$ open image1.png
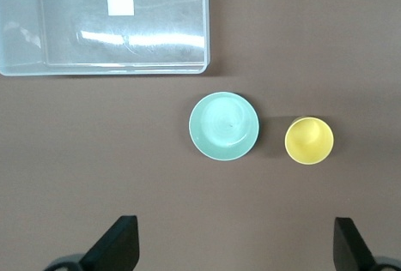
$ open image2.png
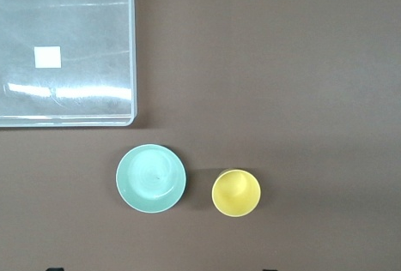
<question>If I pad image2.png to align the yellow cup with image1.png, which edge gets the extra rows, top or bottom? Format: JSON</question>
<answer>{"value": "bottom"}</answer>
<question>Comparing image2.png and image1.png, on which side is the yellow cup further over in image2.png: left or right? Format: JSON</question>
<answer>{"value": "left"}</answer>
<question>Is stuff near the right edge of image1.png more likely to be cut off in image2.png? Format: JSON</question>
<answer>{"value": "no"}</answer>
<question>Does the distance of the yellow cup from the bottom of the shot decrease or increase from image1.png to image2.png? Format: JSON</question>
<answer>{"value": "decrease"}</answer>
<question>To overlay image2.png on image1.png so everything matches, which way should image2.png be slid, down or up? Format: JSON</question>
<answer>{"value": "up"}</answer>
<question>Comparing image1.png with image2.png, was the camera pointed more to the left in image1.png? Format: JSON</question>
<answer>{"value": "yes"}</answer>
